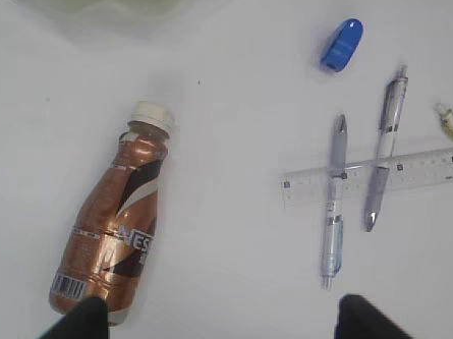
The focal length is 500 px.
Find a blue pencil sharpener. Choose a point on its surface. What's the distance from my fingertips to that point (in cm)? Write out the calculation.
Where the fingertips would meet: at (223, 332), depth ≈ 12.0 cm
Blue pencil sharpener: at (340, 46), depth ≈ 40.8 cm
Forward = object depth - fingertip depth = 40.8 - 12.0 = 28.8 cm
Right of the fingertips ≈ 10.0 cm
Down from the fingertips ≈ -15.7 cm
Straight-line distance = √(forward² + right² + down²) = √(28.8² + 10.0² + (-15.7)²) = 34.3 cm
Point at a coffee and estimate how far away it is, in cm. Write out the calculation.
Position in the image: (115, 228)
Edge pixels: (85, 200), (156, 226)
Size in the image = √((156 - 85)² + (226 - 200)²) = 76 px
Physical size ≈ 5.4 cm
Distance from the camera = focal length · physical size / size in the image = 500 · 5.4 / 76 = 35.5 cm
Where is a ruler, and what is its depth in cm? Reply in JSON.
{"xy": [417, 170], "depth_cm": 43.0}
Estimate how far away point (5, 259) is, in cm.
38.6
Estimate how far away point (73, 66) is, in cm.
40.8
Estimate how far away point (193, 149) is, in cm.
41.4
